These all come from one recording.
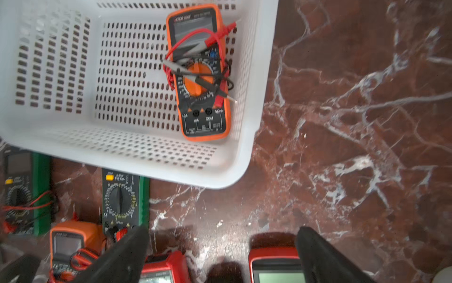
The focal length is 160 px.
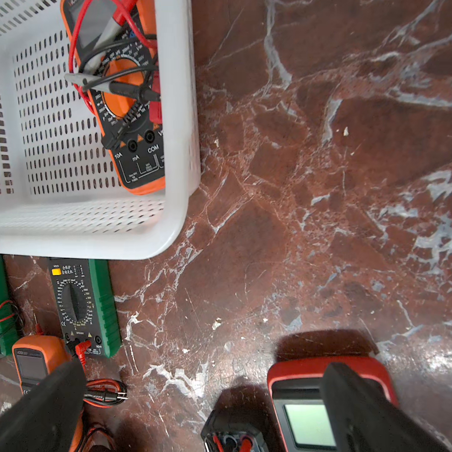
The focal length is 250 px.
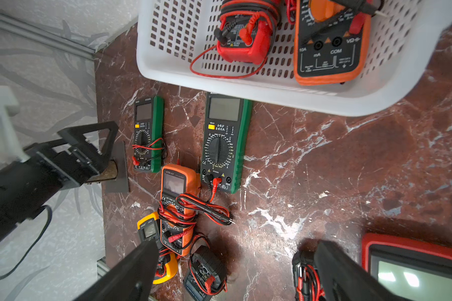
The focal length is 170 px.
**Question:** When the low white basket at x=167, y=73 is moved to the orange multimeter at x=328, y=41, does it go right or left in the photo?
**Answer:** right

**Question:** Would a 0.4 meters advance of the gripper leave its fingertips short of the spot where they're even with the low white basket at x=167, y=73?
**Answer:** no

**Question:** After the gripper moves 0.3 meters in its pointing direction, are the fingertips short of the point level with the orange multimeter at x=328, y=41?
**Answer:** no

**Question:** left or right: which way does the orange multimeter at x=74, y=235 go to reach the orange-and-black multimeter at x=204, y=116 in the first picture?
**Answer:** right

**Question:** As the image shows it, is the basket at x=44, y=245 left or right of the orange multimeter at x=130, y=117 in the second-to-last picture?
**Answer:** left

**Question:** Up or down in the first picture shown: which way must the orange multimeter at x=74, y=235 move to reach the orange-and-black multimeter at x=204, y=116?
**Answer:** up

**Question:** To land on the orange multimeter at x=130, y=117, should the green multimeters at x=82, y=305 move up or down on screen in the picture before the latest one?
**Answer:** up

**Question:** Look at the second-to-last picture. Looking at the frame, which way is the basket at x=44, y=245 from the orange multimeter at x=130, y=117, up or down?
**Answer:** down

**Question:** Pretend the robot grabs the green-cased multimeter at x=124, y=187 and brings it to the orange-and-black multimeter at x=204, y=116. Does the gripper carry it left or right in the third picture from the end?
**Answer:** right

